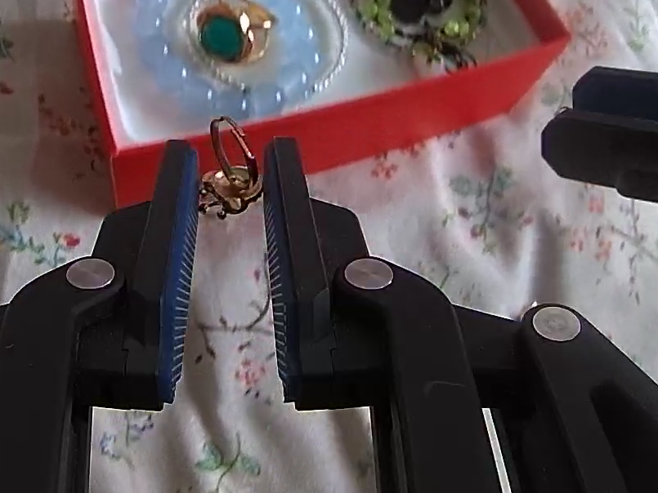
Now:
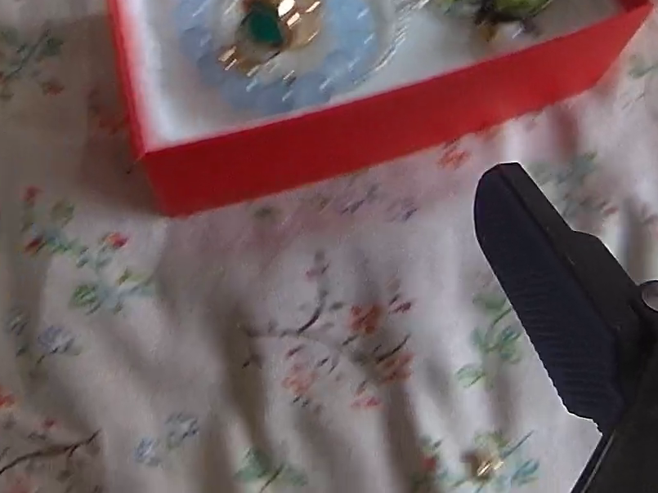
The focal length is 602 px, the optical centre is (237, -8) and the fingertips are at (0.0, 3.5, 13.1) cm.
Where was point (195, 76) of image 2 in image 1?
[154, 82]
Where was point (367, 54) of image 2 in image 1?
[314, 70]
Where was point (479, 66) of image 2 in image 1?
[412, 88]
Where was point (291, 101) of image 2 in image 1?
[248, 109]
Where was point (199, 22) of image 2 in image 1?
[159, 32]
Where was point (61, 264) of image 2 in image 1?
[20, 261]
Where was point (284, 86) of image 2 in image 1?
[240, 95]
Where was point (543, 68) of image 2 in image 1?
[466, 92]
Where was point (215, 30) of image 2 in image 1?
[172, 40]
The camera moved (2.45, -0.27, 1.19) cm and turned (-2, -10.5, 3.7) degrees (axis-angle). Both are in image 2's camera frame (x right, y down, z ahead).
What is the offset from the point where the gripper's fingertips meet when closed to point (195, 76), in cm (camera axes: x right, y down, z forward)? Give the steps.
Match in image 1: (154, 82)
Lens distortion: small
Without the rotation = (154, 82) rotated by (2, 10.5, -3.7) degrees = (270, 62)
Disparity in x = 270 − 195 = 75 px
Pixels from centre = 270 − 237 = 33 px
Depth = (focal length × move right − pixels from centre × move ahead) / disparity = (602 × 2.45 − 33 × 1.19) / 75 = (1474.9 − 39.27) / 75 = 1435.63 / 75 = 19.1 cm
Right of the camera = (x − centre x) × depth / focal length = (195 − 237) × 19.1 / 602 = -1.3 cm
Down from the camera = (y − centre y) × depth / focal length = (76 − (-8)) × 19.1 / 602 = 2.7 cm
Offset = (right, down, depth) − fingertips = (-1.3, 2.7, 19.1) − (0.0, 3.5, 13.1) = (-1.3, -0.8, 6.0) cm
Between the fingers? no
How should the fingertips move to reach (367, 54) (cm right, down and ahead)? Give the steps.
Match in image 1: (314, 70)
Lens distortion: small
Without the rotation = (314, 70) rotated by (2, 10.5, -3.7) degrees = (434, 43)
Disparity in x = 434 − 367 = 67 px
Pixels from centre = 434 − 237 = 197 px
Depth = (focal length × move right − pixels from centre × move ahead) / disparity = (602 × 2.45 − 197 × 1.19) / 67 = (1474.9 − 234.43) / 67 = 1240.47 / 67 = 18.5 cm
Right of the camera = (x − centre x) × depth / focal length = (367 − 237) × 18.5 / 602 = 4.0 cm
Down from the camera = (y − centre y) × depth / focal length = (54 − (-8)) × 18.5 / 602 = 1.9 cm
Offset = (right, down, depth) − fingertips = (4.0, 1.9, 18.5) − (0.0, 3.5, 13.1) = (4.0, -1.6, 5.4) cm
Between the fingers? no
